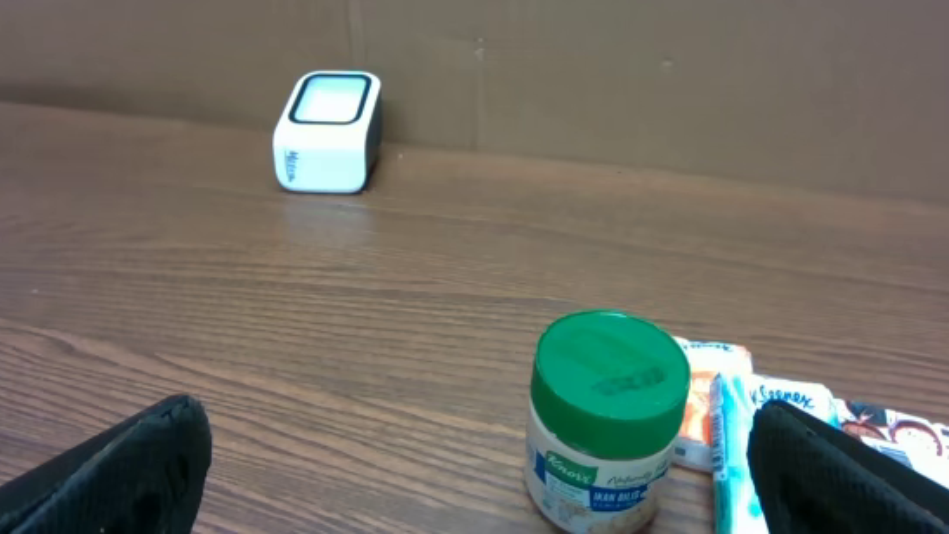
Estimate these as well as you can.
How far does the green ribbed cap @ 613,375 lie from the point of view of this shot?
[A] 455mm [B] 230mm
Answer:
B
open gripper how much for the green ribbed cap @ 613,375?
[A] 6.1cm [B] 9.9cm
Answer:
A
